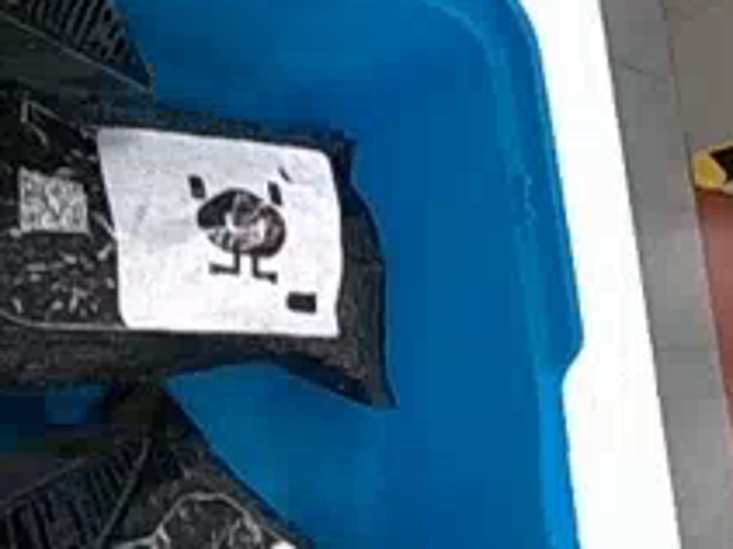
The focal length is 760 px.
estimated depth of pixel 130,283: 0.185 m
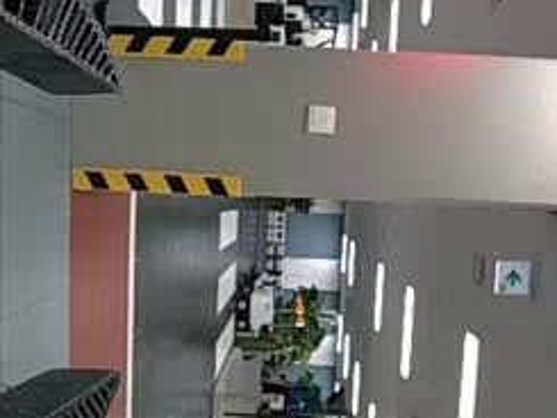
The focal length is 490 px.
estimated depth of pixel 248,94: 2.313 m
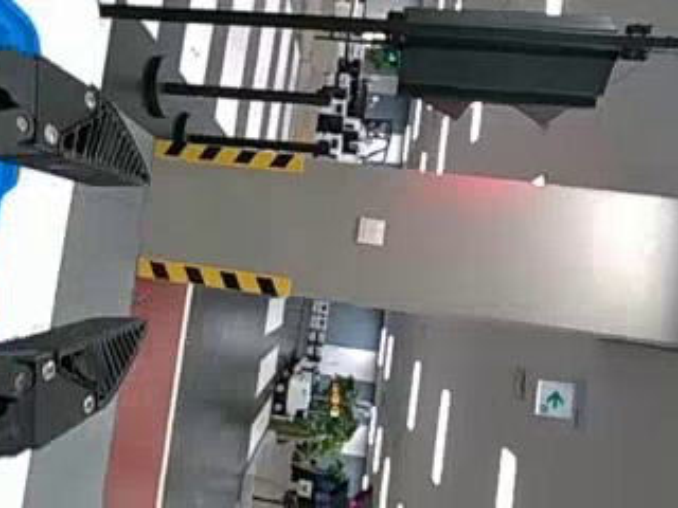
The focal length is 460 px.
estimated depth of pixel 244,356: 5.602 m
